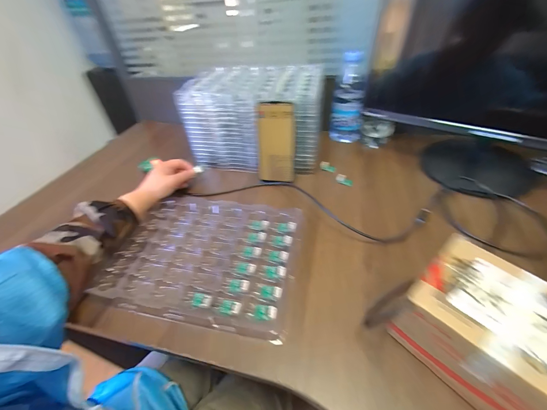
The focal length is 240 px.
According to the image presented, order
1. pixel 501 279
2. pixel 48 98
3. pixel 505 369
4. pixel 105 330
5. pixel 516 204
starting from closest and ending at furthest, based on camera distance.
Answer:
1. pixel 505 369
2. pixel 501 279
3. pixel 105 330
4. pixel 516 204
5. pixel 48 98

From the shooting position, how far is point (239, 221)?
1.388 feet

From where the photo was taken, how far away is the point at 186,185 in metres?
0.500

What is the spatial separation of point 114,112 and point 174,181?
1175 millimetres

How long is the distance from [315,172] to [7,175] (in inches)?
69.34

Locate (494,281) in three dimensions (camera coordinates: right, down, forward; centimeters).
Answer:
(20.8, 7.1, 22.2)

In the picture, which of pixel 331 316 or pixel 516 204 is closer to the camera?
pixel 331 316

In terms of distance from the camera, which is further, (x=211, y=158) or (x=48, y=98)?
(x=48, y=98)

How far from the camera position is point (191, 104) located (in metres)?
0.474

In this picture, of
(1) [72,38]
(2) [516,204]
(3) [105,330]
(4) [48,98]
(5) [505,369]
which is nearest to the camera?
(5) [505,369]

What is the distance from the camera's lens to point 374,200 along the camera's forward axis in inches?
18.18

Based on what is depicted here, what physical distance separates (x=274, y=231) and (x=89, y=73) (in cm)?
133.3

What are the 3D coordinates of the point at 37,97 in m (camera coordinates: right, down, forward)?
(-1.213, -0.554, 1.221)

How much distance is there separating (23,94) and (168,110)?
1052 millimetres

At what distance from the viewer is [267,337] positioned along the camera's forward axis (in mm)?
287

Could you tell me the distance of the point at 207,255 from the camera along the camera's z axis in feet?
1.229

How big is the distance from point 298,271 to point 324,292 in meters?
0.047

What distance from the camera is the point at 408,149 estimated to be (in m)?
0.562

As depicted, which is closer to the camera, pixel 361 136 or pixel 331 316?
pixel 331 316

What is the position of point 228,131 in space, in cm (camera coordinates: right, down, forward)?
(-9.4, -15.3, 49.5)

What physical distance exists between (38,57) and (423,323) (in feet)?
5.659

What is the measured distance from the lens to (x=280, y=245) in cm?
37.8

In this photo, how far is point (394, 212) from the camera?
439 mm
